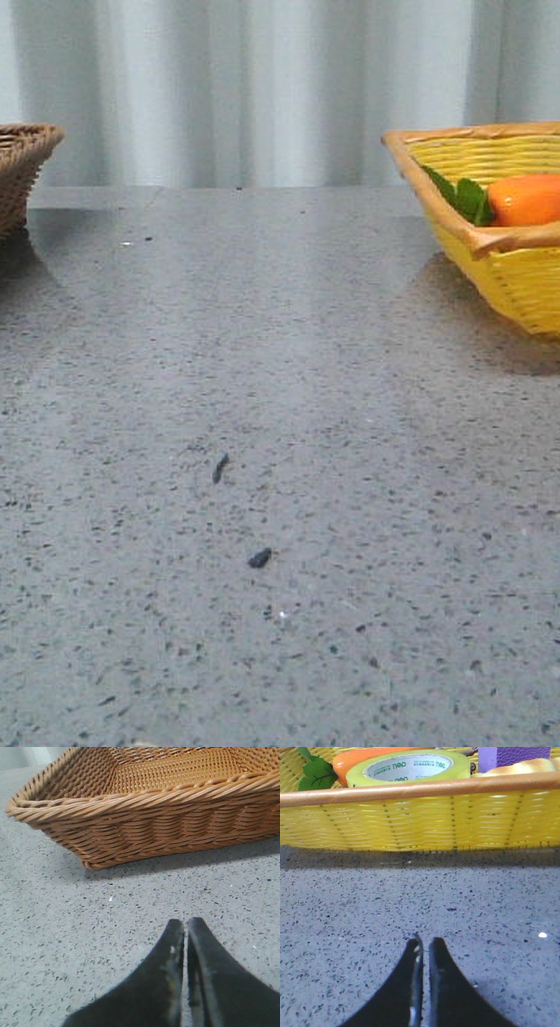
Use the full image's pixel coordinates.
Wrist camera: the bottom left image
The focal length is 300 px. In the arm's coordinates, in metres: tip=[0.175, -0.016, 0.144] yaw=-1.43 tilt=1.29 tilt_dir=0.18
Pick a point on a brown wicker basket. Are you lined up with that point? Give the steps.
Brown wicker basket: at (170, 814)
Where the gripper would land if it went straight down: (190, 1010)
Error right in the image ≈ -0.008 m
Error up in the image ≈ 0.112 m
Image right, in the arm's axes = (cos(yaw), sin(yaw)) = (cos(-1.43), sin(-1.43)) = (0.140, -0.990)
Image up, in the arm's axes = (-sin(yaw), cos(yaw)) = (0.990, 0.140)
Move = error right × image right + error up × image up = -0.008 × (0.140, -0.990) + 0.112 × (0.990, 0.140) = (0.110, 0.024) m
New position = tip + move = (0.175, -0.016) + (0.110, 0.024) = (0.285, 0.008) m
Distance to move = √(0.110² + 0.024²) = 0.113 m
Lined up (within 0.02 m)? 0.113 ≥ 0.02, so no
